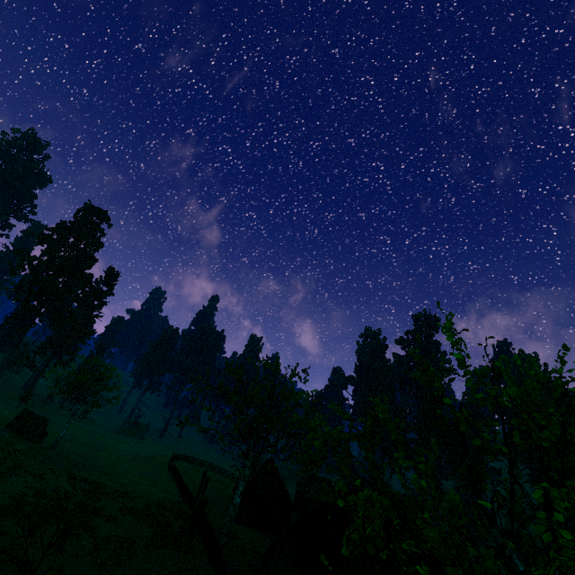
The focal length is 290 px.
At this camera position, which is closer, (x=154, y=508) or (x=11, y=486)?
(x=11, y=486)

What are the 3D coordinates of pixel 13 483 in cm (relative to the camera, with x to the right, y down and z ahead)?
(-2101, 1508, 2208)

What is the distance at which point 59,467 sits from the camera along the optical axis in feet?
93.8

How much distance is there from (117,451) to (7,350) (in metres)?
54.7

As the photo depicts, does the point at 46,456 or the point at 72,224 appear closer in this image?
the point at 46,456

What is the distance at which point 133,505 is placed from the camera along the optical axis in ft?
89.1

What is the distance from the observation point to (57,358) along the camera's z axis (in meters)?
70.7

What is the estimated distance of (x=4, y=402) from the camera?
4897 centimetres

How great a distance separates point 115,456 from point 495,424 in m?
56.2

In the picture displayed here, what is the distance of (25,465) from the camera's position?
25281 millimetres

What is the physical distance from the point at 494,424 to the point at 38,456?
3862cm

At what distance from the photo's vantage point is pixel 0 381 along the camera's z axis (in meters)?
64.0

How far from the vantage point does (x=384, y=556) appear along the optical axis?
3.80m

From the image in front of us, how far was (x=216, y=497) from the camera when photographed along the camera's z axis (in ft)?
160

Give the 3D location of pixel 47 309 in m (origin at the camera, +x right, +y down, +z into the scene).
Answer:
(-48.35, 4.43, 57.84)

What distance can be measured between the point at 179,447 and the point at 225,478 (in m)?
24.9

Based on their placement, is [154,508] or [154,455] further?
[154,455]

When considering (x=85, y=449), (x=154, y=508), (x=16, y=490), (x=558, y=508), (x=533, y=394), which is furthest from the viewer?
(x=85, y=449)

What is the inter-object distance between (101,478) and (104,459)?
45.2 feet

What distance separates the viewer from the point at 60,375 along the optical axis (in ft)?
104

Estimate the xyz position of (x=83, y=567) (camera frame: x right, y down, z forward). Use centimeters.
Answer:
(-1236, 1693, 1739)

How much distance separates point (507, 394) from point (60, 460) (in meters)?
40.9

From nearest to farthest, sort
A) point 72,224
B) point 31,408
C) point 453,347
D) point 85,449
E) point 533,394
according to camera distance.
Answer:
point 533,394 < point 453,347 < point 85,449 < point 31,408 < point 72,224
